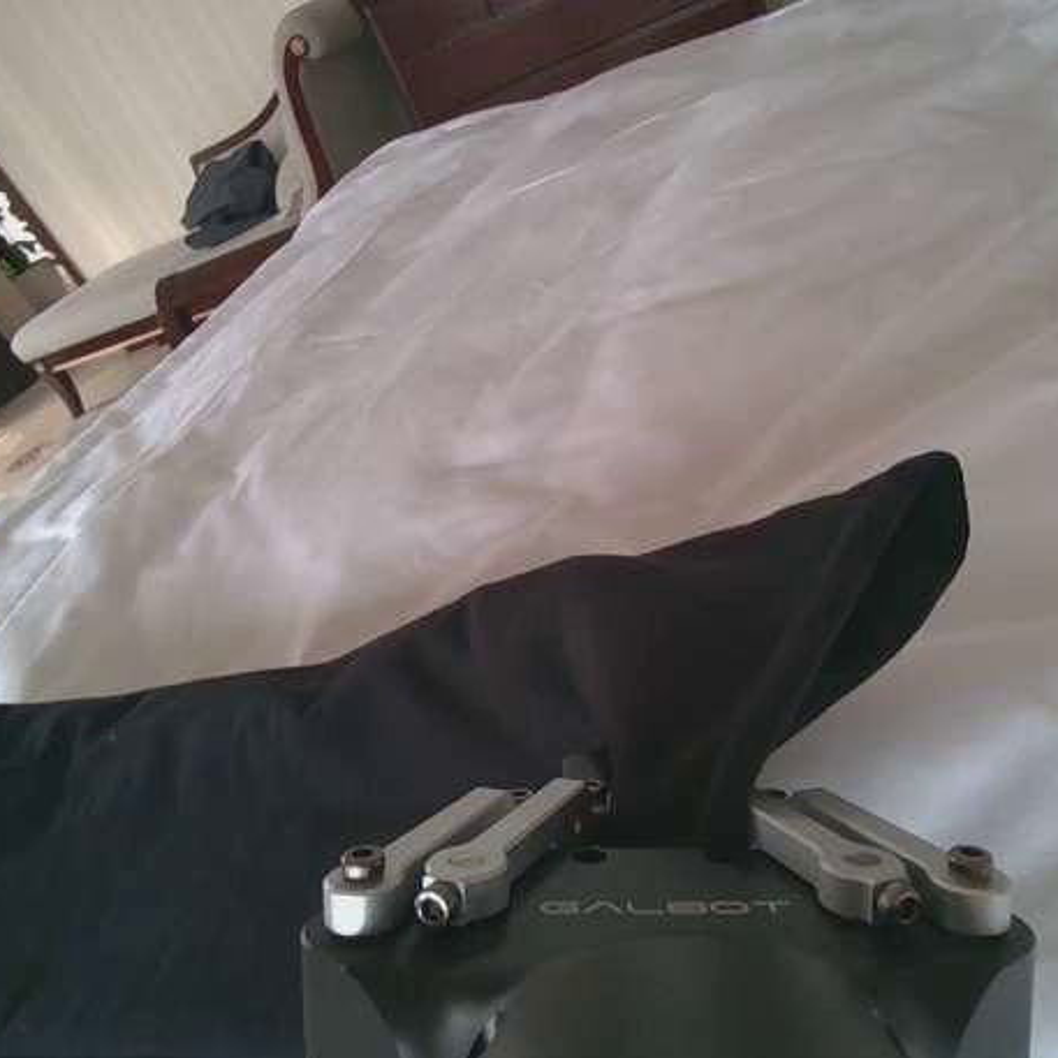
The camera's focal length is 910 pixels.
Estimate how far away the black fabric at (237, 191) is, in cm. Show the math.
Real span ≈ 38.4 cm
Endpoints: (184, 218), (276, 172)
Apparent span = sqrt((276 - 184)^2 + (218 - 172)^2) = 103 px
Distance from the camera = focal length * real span / apparent span = 910 * 38.4 / 103 = 339.3 cm
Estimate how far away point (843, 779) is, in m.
0.281
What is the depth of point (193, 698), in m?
0.386
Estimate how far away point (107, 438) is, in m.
0.892
